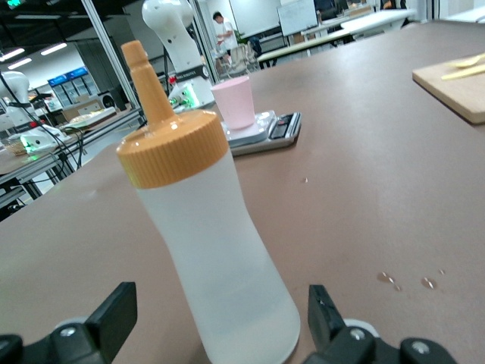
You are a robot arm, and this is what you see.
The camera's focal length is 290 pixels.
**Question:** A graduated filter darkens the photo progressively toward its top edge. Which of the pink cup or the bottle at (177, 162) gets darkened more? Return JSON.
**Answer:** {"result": "the pink cup"}

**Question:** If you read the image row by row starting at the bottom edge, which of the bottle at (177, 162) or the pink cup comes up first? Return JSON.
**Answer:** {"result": "the bottle"}

